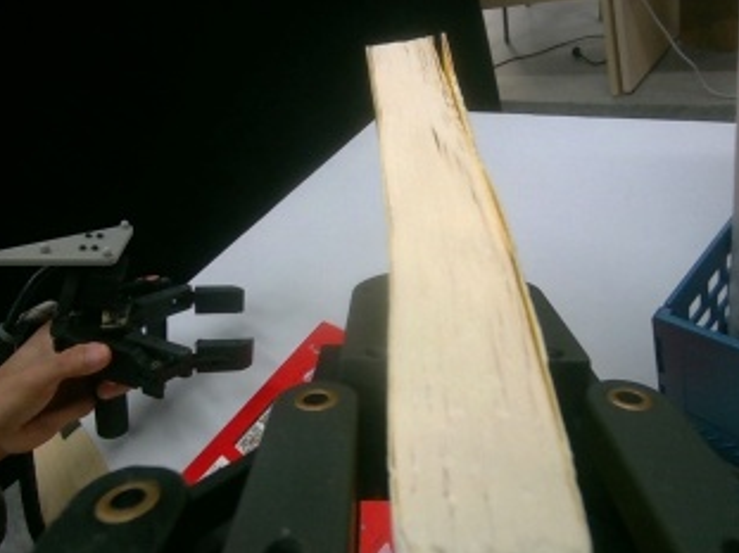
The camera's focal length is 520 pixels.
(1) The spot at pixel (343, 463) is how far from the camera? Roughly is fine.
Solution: About 62 millimeters
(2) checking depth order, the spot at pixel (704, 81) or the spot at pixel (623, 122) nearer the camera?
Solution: The spot at pixel (623, 122)
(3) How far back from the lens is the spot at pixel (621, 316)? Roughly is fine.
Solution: About 314 millimeters
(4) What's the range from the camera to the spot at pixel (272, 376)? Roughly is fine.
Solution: About 407 millimeters
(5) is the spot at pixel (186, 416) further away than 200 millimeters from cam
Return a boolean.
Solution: True
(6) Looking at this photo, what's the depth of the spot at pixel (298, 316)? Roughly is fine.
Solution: About 451 millimeters
